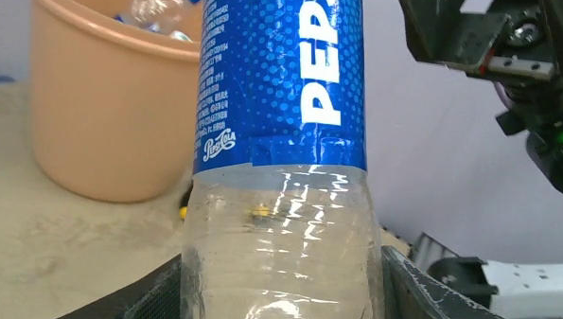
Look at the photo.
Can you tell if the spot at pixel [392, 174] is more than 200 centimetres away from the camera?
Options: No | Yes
No

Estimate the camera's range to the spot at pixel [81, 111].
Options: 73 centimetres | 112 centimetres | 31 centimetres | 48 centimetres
48 centimetres

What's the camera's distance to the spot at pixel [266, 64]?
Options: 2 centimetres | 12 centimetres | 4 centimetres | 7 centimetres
12 centimetres

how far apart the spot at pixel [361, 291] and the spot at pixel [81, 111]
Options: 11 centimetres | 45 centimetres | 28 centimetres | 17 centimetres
45 centimetres

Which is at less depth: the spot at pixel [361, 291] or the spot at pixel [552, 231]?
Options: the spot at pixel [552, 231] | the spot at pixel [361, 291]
the spot at pixel [361, 291]

